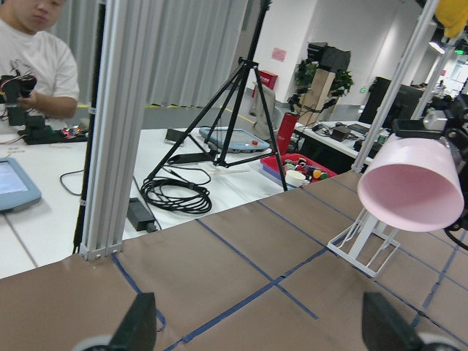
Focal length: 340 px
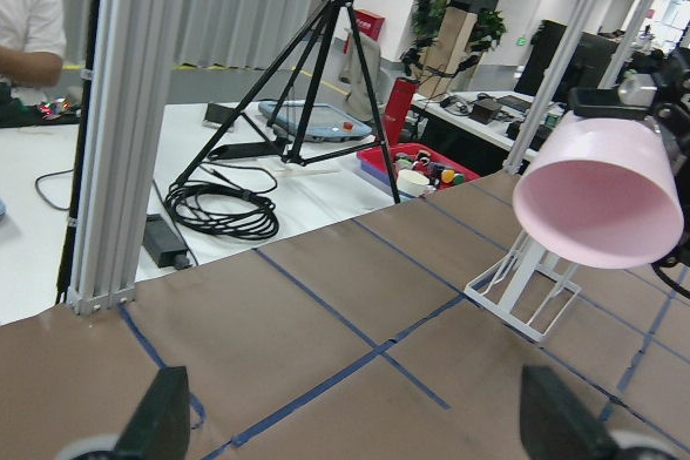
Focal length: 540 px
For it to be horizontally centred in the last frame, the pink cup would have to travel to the left.
